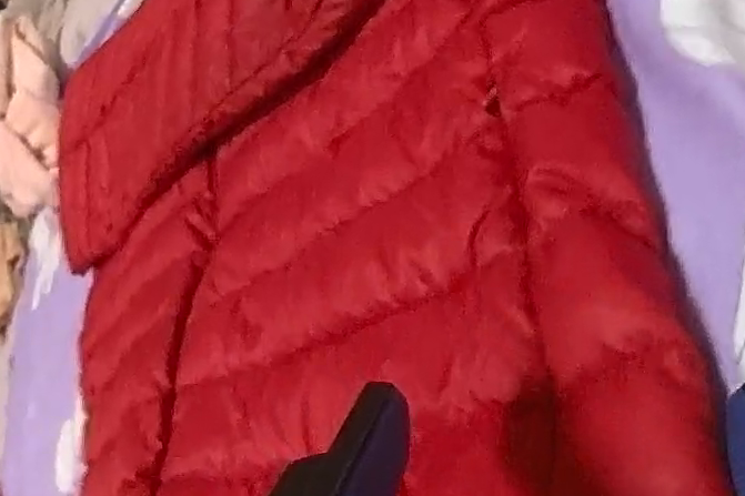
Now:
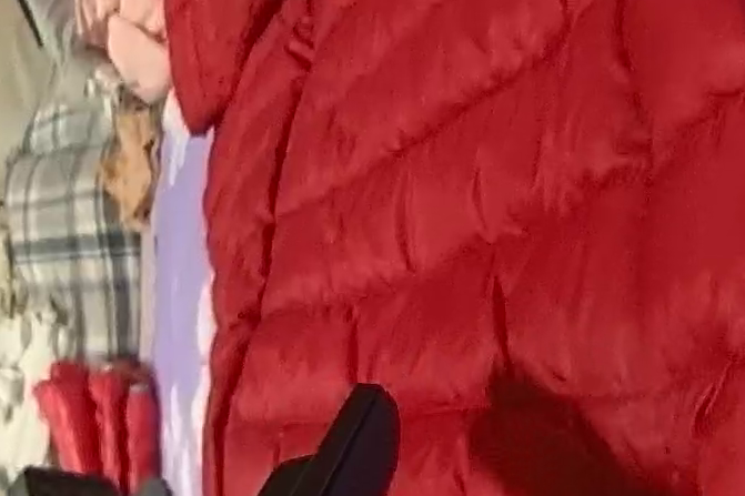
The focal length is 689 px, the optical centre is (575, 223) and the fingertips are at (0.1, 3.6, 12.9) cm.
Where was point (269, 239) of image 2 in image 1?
[168, 407]
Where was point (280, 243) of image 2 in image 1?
[181, 414]
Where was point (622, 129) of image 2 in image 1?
[527, 368]
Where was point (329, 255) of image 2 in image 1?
[232, 434]
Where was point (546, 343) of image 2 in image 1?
out of view
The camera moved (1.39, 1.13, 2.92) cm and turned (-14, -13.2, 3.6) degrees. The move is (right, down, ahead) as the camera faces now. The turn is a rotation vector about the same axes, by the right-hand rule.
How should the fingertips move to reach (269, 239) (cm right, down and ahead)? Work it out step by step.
In image 1: (168, 407)
Lens distortion: too large to triangulate
Depth by eye ≈ 22.9 cm
Right of the camera ≈ -10.9 cm
Down from the camera ≈ 0.6 cm
Offset = (right, down, depth) − fingertips = (-10.9, 0.6, 22.9) − (0.1, 3.6, 12.9) = (-11.0, -3.0, 10.0) cm
If I closed now, would that point be between the fingertips? no
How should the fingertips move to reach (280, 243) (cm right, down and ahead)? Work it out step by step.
In image 1: (181, 414)
Lens distortion: too large to triangulate
Depth by eye ≈ 21.4 cm
Right of the camera ≈ -9.8 cm
Down from the camera ≈ 0.7 cm
Offset = (right, down, depth) − fingertips = (-9.8, 0.7, 21.4) − (0.1, 3.6, 12.9) = (-9.9, -2.9, 8.5) cm
If I closed now, would that point be between the fingertips? no
